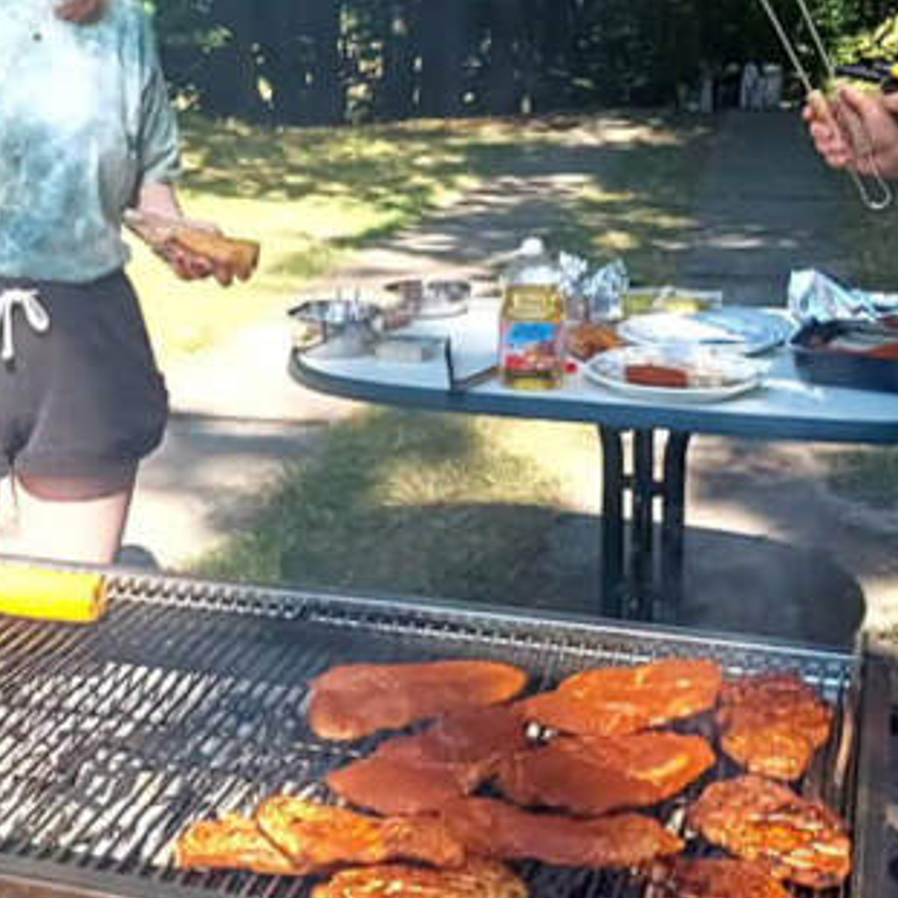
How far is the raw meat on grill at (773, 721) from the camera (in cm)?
204.1
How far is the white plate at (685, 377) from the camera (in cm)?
315.4
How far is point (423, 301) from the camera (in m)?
3.88
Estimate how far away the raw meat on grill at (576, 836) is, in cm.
183.0
